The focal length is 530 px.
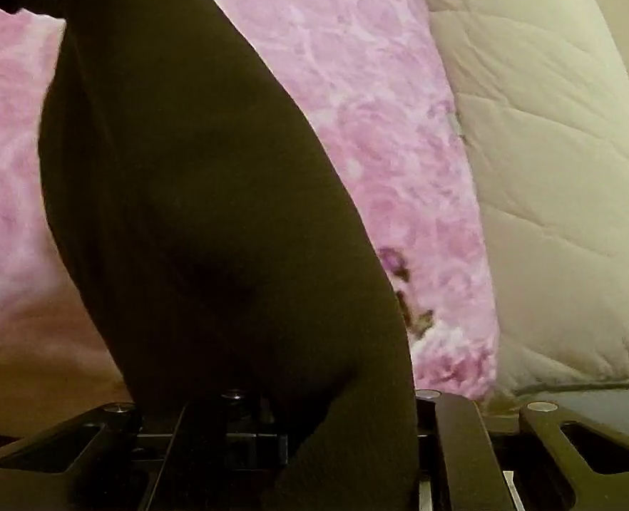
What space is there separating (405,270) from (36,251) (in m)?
0.39

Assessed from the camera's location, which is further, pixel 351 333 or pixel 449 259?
pixel 449 259

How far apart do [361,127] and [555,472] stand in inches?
24.30

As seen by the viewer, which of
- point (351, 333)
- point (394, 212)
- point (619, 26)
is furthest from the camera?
point (619, 26)

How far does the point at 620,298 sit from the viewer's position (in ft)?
2.16

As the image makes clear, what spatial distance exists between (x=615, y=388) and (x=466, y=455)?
0.71 metres

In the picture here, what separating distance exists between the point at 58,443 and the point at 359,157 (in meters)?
0.58

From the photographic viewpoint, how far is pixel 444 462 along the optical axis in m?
0.07

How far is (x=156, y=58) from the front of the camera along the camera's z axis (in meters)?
0.10

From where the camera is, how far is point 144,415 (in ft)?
0.30

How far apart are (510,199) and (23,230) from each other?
66.8 cm

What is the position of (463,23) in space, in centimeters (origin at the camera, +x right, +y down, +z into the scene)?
(27.4, -43.3, 89.2)

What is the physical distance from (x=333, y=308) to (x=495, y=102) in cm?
83.0

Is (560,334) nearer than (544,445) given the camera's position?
No

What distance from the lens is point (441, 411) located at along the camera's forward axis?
0.305 ft

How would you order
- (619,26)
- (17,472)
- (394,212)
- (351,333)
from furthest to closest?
1. (619,26)
2. (394,212)
3. (351,333)
4. (17,472)

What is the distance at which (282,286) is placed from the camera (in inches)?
3.97

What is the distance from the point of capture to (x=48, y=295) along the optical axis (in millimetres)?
368

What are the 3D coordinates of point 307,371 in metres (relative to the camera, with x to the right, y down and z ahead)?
(-0.001, 0.022, 0.099)

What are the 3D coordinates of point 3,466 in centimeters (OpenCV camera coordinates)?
(-4.9, 3.3, 6.7)

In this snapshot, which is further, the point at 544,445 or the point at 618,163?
the point at 618,163

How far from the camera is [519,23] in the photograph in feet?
2.77

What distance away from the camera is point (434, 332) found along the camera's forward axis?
578mm
